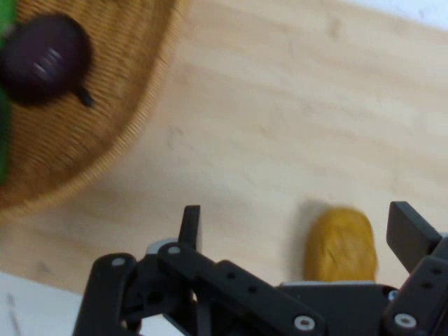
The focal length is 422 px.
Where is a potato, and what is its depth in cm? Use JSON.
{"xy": [341, 246], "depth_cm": 35.1}
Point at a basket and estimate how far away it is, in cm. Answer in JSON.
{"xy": [104, 133], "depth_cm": 39.2}
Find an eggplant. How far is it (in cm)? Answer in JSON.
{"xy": [45, 60], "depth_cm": 33.4}
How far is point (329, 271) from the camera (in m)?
0.344
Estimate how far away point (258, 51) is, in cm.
42.6
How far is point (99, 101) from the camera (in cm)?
39.9
